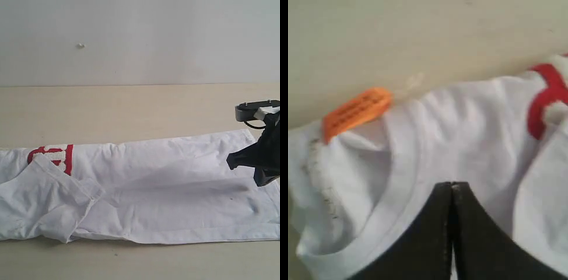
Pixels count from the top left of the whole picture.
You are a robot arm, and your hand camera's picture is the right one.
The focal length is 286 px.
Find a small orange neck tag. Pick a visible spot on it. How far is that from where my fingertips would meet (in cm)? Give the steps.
Where the fingertips would meet: at (452, 203), depth ≈ 12.0 cm
Small orange neck tag: at (356, 111), depth ≈ 18.1 cm
Ahead = object depth - fingertip depth = 18.1 - 12.0 = 6.1 cm
Right of the fingertips ≈ -5.9 cm
Down from the fingertips ≈ -4.2 cm
Straight-line distance = √(ahead² + right² + down²) = √(6.1² + (-5.9)² + (-4.2)²) = 9.5 cm
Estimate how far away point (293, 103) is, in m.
0.213
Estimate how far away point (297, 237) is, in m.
0.202
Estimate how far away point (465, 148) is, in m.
0.205
